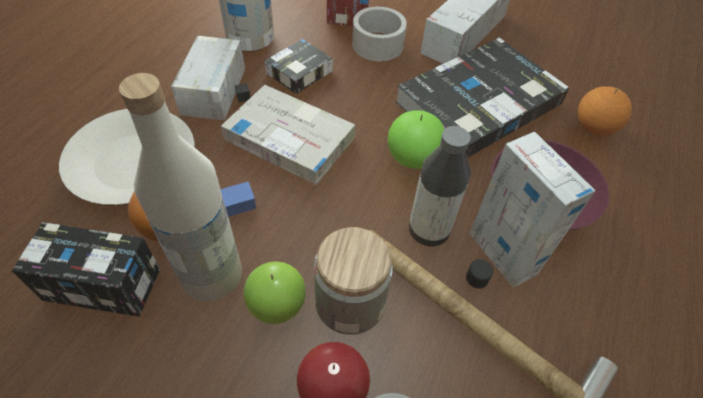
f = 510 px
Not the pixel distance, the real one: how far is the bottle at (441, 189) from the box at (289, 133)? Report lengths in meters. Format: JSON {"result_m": 0.269}
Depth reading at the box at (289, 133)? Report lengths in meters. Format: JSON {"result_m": 0.740}
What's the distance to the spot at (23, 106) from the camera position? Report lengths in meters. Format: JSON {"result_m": 0.795}
